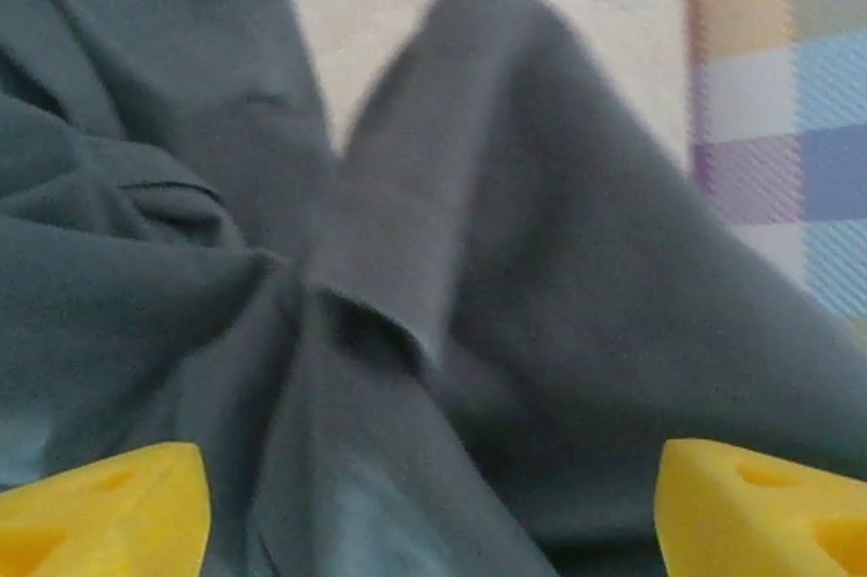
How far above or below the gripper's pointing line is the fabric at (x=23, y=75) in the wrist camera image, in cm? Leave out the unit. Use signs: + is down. -0.5
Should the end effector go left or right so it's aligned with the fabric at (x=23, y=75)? left
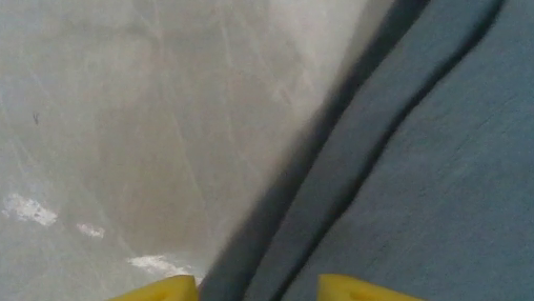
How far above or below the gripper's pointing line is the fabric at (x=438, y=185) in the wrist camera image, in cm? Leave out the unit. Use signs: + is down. -1.9
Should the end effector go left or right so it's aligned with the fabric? right
